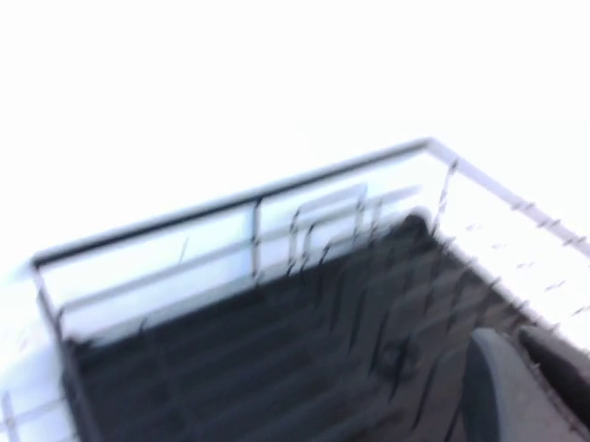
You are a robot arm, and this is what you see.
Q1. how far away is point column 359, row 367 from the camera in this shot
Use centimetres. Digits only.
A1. 55.0

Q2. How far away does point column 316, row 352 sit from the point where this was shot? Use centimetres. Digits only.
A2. 56.3

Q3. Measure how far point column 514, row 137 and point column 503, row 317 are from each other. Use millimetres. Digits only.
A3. 258

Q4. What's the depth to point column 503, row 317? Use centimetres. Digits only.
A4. 62.0

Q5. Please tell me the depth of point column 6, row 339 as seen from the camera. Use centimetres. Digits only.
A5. 49.3

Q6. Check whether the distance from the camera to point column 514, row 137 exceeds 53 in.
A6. no

